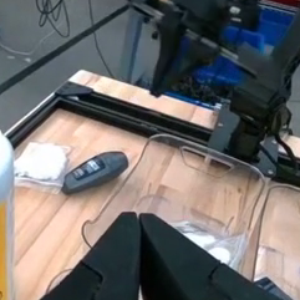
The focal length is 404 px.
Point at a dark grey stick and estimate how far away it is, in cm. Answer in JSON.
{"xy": [95, 170], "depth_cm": 62.6}
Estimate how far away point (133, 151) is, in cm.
73.3
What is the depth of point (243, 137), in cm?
71.0
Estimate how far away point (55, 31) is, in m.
3.377
